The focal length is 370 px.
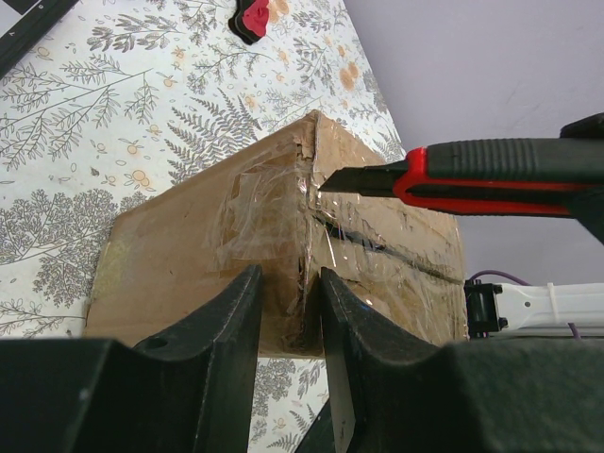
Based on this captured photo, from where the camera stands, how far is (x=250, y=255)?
6.07 inches

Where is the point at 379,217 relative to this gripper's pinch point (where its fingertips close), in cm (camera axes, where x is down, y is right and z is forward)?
(-2.4, 4.4, 3.6)

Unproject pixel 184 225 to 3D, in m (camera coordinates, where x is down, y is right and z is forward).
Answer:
(-0.003, -0.061, 0.205)

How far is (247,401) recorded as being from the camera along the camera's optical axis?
10.0 cm

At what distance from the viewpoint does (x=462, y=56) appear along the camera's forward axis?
65.7 cm

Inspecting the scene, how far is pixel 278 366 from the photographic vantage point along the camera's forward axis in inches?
15.75

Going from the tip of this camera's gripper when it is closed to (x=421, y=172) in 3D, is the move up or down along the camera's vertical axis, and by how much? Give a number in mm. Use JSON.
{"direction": "up", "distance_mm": 37}

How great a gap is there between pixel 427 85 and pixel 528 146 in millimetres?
669

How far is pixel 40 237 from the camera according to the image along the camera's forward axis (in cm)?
26.4

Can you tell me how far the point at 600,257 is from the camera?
695 millimetres

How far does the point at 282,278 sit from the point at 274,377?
29.2 cm

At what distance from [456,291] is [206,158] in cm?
27.0

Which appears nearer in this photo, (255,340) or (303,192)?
(255,340)

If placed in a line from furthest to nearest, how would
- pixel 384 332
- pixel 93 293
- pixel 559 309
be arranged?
1. pixel 559 309
2. pixel 93 293
3. pixel 384 332

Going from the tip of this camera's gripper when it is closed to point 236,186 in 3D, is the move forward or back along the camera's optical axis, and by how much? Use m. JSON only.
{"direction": "forward", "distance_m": 0.030}

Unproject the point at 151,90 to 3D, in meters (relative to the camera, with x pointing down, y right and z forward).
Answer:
(-0.135, -0.138, 0.355)

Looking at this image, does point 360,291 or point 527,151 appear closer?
point 527,151

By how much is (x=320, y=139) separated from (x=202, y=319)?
0.101 m

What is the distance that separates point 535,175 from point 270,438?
0.360 metres

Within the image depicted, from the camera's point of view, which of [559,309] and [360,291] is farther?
[559,309]

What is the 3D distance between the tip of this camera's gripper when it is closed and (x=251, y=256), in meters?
0.018

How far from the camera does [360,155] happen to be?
0.597ft

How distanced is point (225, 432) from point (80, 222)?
265mm

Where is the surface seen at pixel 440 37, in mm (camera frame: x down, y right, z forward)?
(-349, 264, 664)

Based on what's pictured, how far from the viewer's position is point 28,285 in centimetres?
25.4

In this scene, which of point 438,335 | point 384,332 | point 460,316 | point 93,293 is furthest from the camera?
point 93,293

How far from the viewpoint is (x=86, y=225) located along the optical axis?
0.289m
